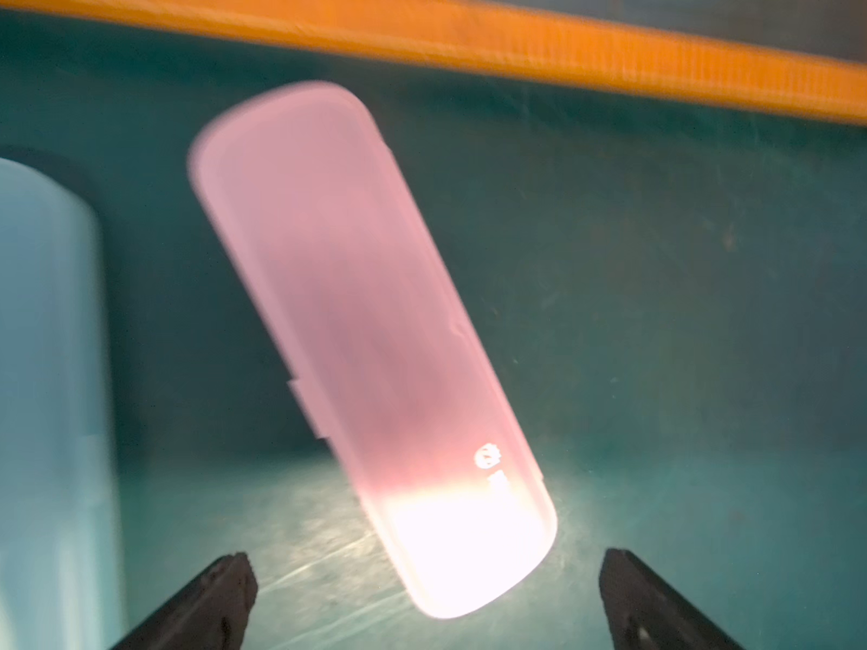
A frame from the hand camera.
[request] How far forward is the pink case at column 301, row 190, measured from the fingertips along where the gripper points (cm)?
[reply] 9.4 cm
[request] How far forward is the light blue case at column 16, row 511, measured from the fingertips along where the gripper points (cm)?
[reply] 3.5 cm
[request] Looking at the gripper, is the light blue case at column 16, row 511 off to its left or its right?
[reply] Left
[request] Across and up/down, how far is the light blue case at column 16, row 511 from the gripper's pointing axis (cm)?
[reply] Left: 15.6 cm and down: 2.4 cm
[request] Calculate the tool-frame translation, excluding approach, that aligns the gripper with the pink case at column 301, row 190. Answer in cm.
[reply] Left: 5.0 cm and up: 7.6 cm
